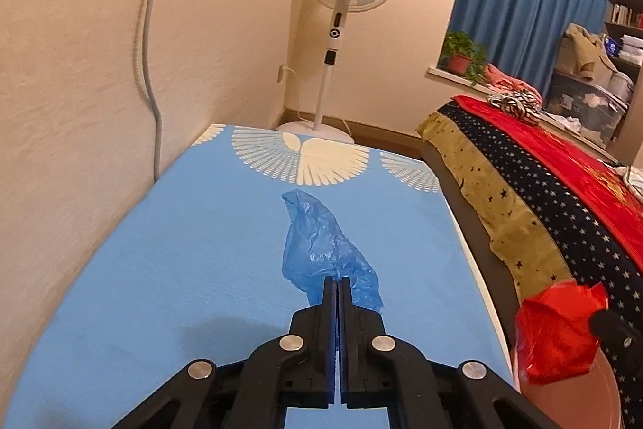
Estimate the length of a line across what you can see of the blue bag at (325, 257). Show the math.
Actual size: about 3.6 cm
Endpoints: (291, 283), (349, 240)
Apparent size = sqrt((349 - 291)^2 + (283 - 240)^2) = 72 px
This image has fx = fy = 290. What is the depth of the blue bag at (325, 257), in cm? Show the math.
Distance = focal length * actual size / apparent size = 290 * 3.6 / 72 = 14.5 cm
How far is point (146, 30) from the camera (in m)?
0.236
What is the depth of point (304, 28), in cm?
130.5
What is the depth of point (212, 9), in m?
0.389
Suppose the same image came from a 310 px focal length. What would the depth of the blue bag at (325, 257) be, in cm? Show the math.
Distance = focal length * actual size / apparent size = 310 * 3.6 / 72 = 15.5 cm
